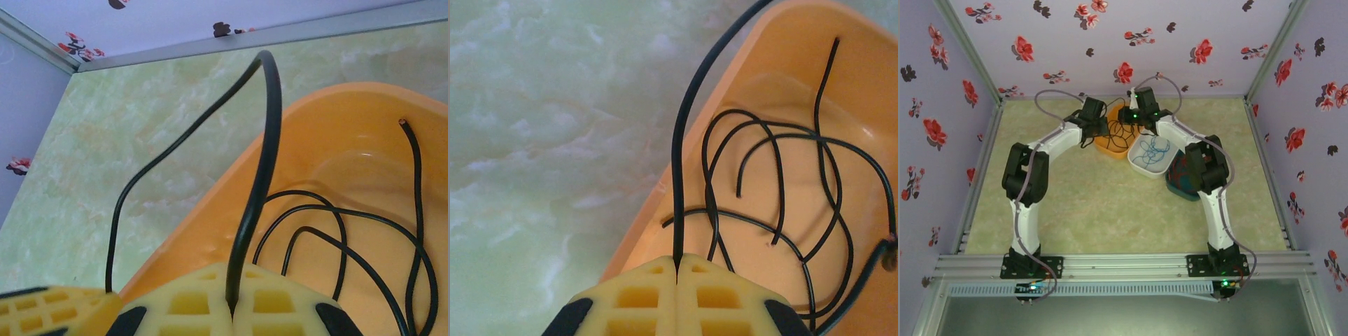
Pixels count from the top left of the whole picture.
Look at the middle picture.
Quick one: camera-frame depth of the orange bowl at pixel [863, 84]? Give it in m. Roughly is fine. About 0.19 meters
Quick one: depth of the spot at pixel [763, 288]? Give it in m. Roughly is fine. About 0.07 meters
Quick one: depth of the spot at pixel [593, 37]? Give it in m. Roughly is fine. About 0.20 meters
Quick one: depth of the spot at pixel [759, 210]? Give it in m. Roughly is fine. About 0.19 meters
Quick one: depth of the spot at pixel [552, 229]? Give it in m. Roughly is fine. About 0.17 meters
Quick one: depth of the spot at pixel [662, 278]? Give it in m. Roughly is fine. About 0.07 meters
